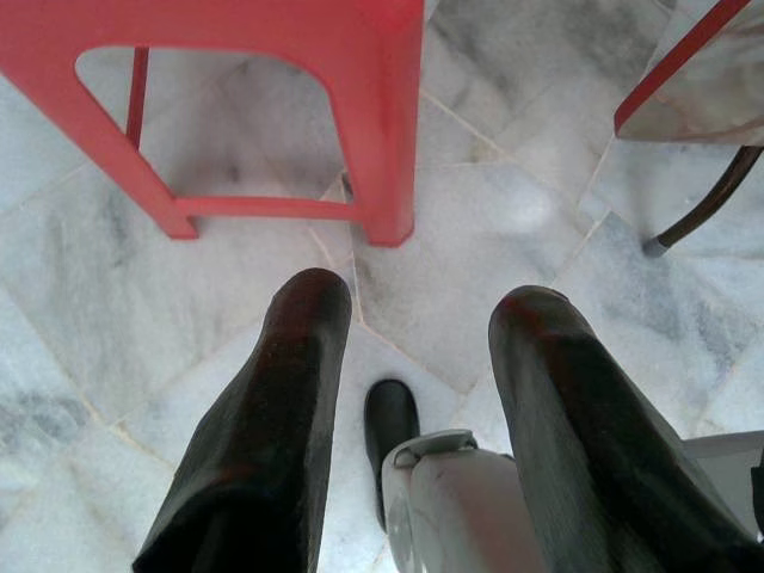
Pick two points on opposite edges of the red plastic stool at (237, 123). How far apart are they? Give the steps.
Physical span ≈ 28.0 cm
Edge pixels: (56, 123), (416, 123)
Span in pixels = 416 − 56 = 360 px
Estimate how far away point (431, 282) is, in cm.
66.0
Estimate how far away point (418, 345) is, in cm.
64.8
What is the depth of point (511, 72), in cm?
70.0
